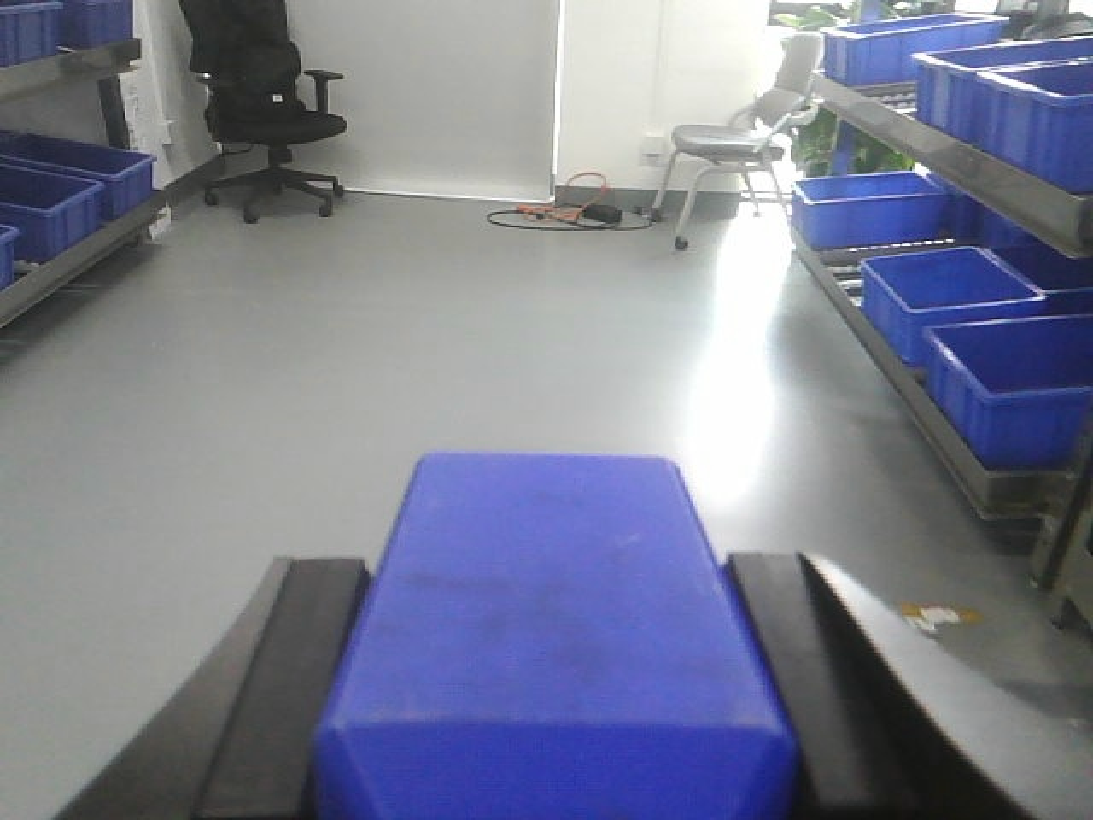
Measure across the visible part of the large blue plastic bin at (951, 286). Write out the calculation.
Physical size ≈ 35.9 cm
Endpoints: (872, 322), (1003, 263)
Size in the image = √((1003 − 872)² + (322 − 263)²) = 144 px
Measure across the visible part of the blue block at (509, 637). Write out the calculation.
Physical size ≈ 4.1 cm
Endpoints: (352, 637), (752, 637)
Size in the image = 752 − 352 = 400 px
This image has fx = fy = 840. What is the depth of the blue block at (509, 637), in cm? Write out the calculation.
Distance = focal length × physical size ÷ size in the image = 840 × 4.1 ÷ 400 = 8.6 cm
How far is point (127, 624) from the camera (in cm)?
150.7
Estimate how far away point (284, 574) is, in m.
0.104
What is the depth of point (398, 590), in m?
0.093
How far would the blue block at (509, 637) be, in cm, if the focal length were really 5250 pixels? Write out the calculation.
Distance = focal length × physical size ÷ size in the image = 5250 × 4.1 ÷ 400 = 53.8 cm
